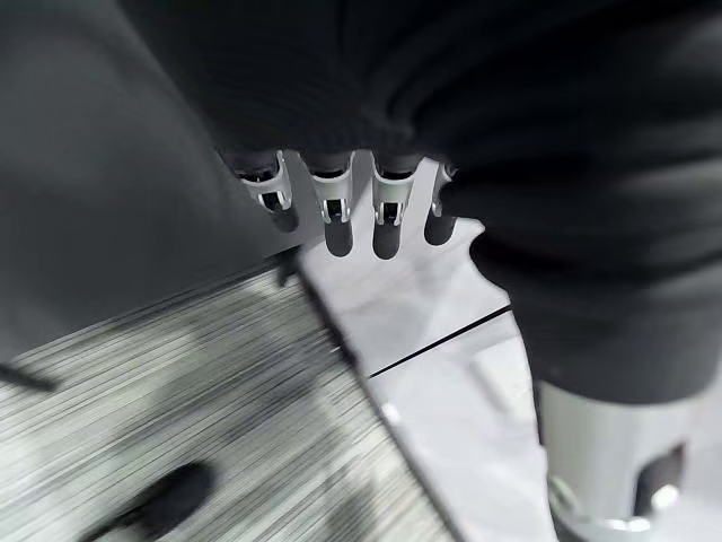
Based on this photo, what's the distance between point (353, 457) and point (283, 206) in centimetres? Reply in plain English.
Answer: Best guess: 69.3 cm.
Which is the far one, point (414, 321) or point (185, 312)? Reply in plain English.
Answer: Point (185, 312), it's more distant.
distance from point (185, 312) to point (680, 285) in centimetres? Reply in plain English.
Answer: Roughly 76.2 cm.
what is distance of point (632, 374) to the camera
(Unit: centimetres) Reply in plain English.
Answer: Approximately 6.9 cm.
